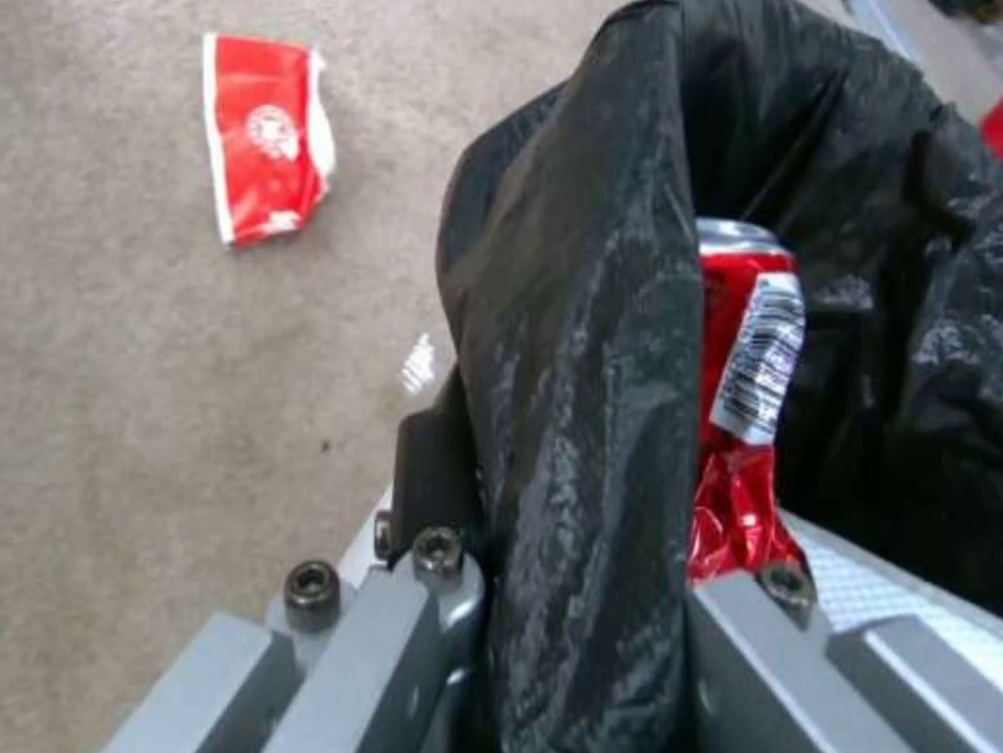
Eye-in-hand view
**Planning a pinch grasp: is the red-white packet at (268, 134) narrower than the 4 centimetres finger gap?**
no

**i need the depth for the red-white packet at (268, 134)
A rough figure will do. Spell it out.**
fifty-one centimetres

